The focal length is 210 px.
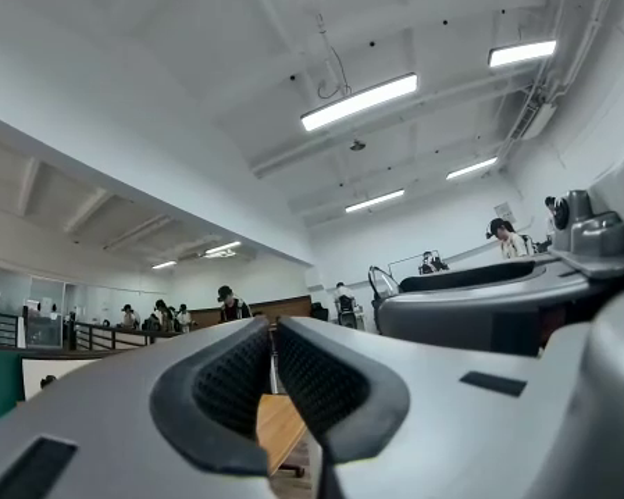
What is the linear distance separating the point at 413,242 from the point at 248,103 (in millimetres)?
4414

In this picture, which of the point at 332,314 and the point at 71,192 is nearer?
the point at 71,192

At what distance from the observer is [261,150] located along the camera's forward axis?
289.5cm

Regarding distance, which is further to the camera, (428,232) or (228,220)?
(428,232)

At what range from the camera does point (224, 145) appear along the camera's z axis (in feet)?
7.878

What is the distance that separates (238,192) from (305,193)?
1877 millimetres

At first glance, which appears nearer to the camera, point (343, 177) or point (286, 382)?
point (286, 382)

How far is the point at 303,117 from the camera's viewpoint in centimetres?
166.4

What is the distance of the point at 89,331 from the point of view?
2668 millimetres

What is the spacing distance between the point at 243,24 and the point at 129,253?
18.593 feet

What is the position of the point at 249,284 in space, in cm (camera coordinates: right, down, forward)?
(-161.8, 95.1, 539.9)

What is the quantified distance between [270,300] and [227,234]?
333.4 cm

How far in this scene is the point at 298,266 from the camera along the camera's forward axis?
5.306 meters

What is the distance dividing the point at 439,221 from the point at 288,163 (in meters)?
3.804

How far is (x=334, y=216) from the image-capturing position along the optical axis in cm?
504.6

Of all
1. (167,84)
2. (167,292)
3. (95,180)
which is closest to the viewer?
(95,180)

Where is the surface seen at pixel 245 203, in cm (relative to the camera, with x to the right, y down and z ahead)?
(-88.6, -60.9, 266.3)

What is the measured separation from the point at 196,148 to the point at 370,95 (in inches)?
72.06

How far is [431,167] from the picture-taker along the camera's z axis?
4036 mm

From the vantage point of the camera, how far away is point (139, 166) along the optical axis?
1.168 metres

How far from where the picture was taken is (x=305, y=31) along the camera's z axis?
55.87 inches

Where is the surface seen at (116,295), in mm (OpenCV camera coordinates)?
(-4544, 1305, 3699)

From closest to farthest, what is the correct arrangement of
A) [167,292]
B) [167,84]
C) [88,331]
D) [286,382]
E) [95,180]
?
[286,382] < [95,180] < [167,84] < [88,331] < [167,292]
